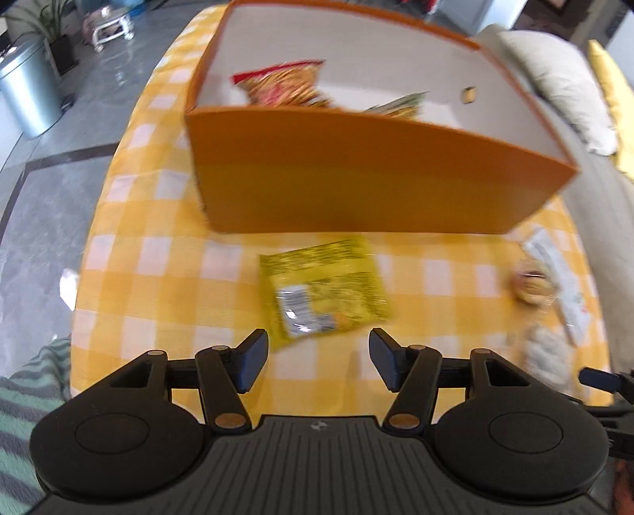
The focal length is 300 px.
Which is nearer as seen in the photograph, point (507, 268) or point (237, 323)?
point (237, 323)

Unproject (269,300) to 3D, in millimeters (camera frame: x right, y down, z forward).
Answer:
(-32, 23, 190)

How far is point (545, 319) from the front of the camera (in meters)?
0.235

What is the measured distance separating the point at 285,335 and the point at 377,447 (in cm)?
13.8

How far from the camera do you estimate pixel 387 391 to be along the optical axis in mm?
190

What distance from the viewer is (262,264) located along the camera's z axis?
0.650ft

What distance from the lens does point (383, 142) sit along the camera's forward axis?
144 mm

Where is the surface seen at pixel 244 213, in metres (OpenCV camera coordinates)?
(-0.050, -0.034, 0.192)

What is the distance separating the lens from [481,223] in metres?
0.238

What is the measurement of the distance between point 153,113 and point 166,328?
235 mm

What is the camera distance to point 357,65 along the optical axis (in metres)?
0.287

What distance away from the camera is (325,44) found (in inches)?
10.17

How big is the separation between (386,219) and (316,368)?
12.1cm

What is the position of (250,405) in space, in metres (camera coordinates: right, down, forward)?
(-0.044, 0.090, 0.172)

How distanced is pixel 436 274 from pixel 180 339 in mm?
202

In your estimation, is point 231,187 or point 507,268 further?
point 507,268

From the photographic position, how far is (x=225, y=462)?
4.6cm

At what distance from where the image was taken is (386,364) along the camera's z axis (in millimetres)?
112

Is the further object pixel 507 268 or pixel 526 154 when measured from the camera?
pixel 507 268

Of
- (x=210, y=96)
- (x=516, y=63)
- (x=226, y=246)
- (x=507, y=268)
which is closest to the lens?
(x=210, y=96)

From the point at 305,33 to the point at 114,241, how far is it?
276 millimetres

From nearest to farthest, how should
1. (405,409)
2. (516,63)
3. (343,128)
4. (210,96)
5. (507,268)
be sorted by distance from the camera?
(405,409) < (343,128) < (210,96) < (507,268) < (516,63)

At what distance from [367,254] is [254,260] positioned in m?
0.083
